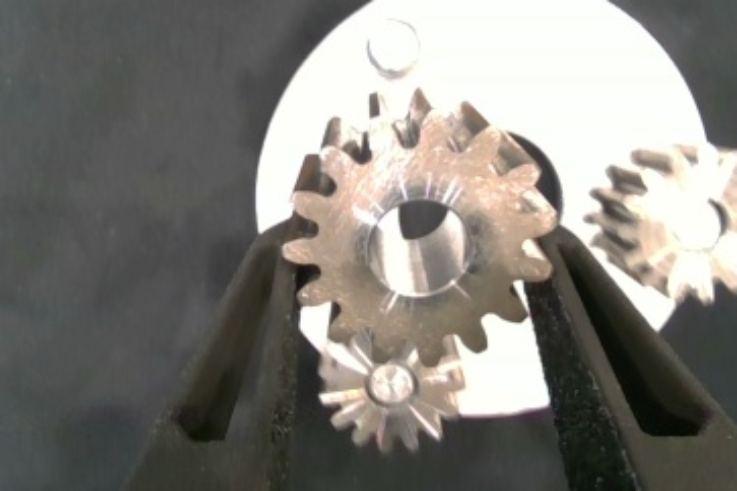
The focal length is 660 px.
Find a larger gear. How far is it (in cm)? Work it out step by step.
Location: (415, 285)
Edge pixels: (293, 194), (547, 260)
Size in pixels = sqrt((547 - 293)^2 + (260 - 194)^2) = 262 px
Real size ≈ 4.1 cm
Distance = focal length * real size / size in pixels = 660 * 4.1 / 262 = 10.3 cm
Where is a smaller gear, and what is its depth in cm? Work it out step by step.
Location: (388, 396)
Edge pixels: (325, 386), (453, 399)
Size in pixels = sqrt((453 - 325)^2 + (399 - 386)^2) = 129 px
Real size ≈ 3.7 cm
Distance = focal length * real size / size in pixels = 660 * 3.7 / 129 = 18.9 cm
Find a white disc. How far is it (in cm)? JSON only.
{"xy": [496, 37], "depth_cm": 19.1}
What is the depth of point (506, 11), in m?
0.189
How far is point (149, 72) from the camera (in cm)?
20.4
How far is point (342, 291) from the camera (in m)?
0.103
